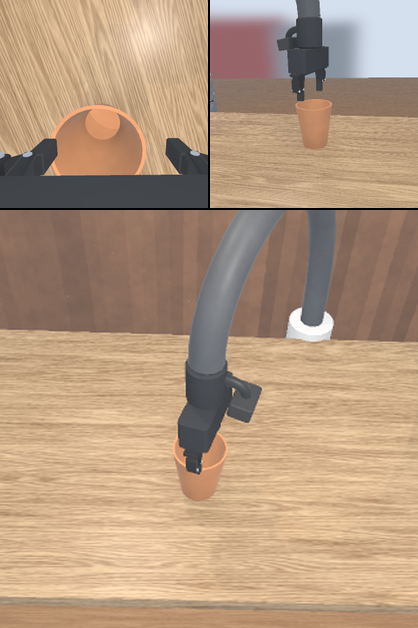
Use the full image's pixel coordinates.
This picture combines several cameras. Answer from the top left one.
distance camera to the cup at (98,143): 20.7 cm
point (5,86) camera range: 21.6 cm
point (32,39) vs point (145,147) farther: Point (32,39)
point (35,141) depth from viewpoint: 22.6 cm
point (145,147)–the cup at (98,143) distance: 9.8 cm
point (17,29) depth: 20.4 cm
point (89,49) to point (32,39) dist: 7.8 cm
